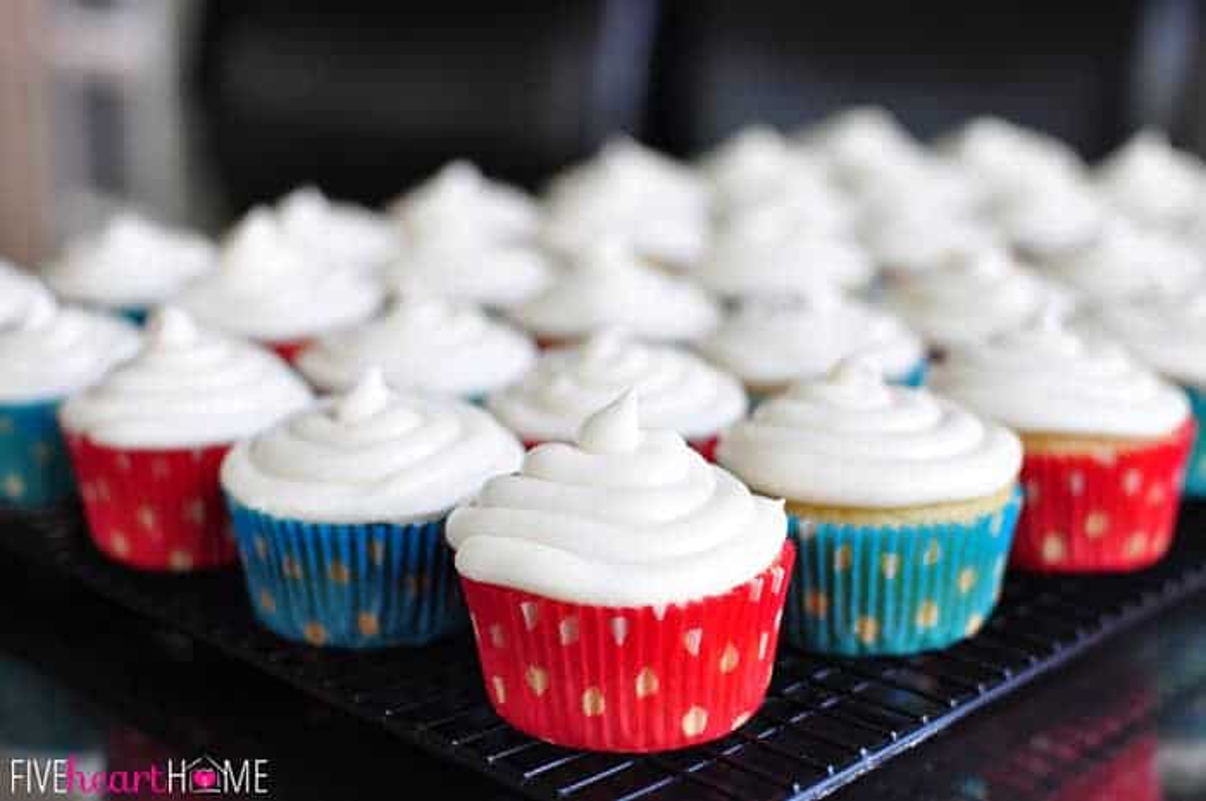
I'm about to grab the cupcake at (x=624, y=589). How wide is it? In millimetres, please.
Around 72mm
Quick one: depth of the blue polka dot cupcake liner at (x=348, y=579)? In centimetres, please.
Around 57.5cm
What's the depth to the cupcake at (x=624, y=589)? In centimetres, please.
Around 50.9cm
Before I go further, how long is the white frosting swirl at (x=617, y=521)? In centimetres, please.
Around 7.2cm
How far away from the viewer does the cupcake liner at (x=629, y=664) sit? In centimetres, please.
Around 52.2cm
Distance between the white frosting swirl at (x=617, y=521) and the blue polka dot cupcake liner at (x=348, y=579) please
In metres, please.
Around 0.086m
